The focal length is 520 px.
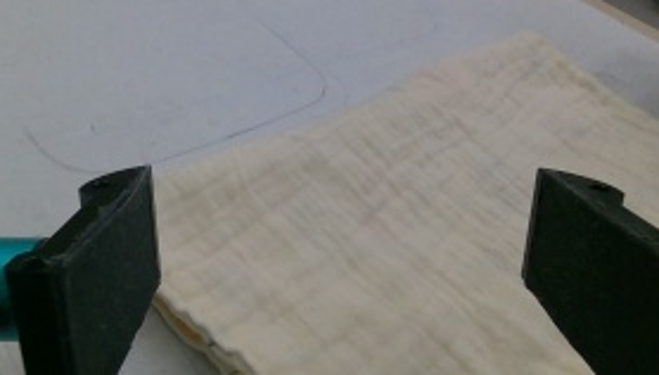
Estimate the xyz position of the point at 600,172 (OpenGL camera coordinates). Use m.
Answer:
(0.143, 0.008, -0.282)

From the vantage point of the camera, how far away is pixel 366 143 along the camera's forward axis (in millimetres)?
243

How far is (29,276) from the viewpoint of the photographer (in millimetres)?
60

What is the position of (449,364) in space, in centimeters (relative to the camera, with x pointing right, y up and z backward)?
(3.9, -5.8, -17.3)

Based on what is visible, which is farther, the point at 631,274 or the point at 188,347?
the point at 188,347

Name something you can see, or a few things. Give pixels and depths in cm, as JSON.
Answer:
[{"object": "folded cloth", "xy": [451, 245], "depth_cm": 21.1}]

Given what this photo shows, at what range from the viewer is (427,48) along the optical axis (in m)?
0.331

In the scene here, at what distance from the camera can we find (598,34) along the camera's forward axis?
42.9 cm

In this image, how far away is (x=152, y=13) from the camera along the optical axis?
0.273 meters

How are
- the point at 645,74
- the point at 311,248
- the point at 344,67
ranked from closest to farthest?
the point at 311,248
the point at 344,67
the point at 645,74

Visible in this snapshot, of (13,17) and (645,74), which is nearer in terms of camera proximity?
(13,17)

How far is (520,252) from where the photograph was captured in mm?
220

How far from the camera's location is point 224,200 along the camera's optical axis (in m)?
0.194

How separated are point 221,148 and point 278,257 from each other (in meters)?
0.058

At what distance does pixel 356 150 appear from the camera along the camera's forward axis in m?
0.237

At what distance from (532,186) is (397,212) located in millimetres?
80

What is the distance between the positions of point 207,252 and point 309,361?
0.165 ft

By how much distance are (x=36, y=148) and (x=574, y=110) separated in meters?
0.298
